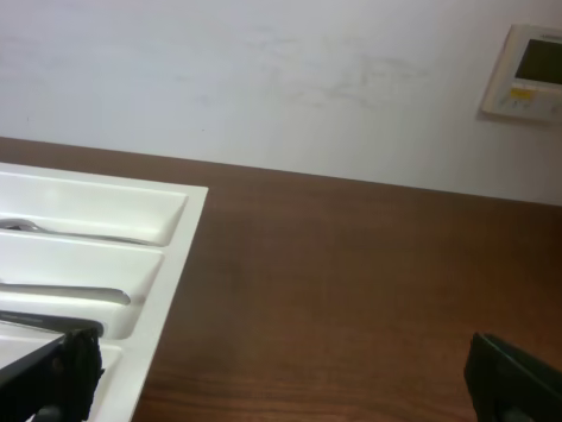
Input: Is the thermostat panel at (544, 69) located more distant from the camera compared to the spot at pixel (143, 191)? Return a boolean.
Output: True
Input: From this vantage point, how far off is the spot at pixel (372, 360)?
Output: 33.3 centimeters.
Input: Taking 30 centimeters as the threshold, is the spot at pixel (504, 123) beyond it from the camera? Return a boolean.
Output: True
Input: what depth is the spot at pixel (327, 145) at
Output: 62.2 centimeters.
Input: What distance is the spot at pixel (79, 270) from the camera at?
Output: 33.6 centimeters.
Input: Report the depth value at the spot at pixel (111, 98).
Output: 57.4 centimeters.
